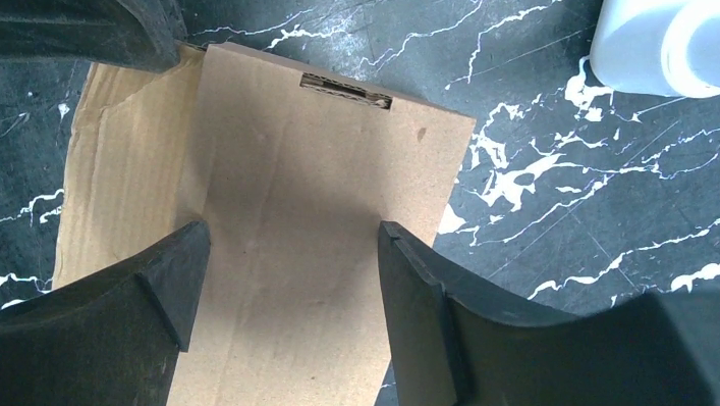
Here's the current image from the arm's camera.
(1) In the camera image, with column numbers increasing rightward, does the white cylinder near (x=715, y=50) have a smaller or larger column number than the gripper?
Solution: larger
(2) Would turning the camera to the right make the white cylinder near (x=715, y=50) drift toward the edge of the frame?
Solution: no
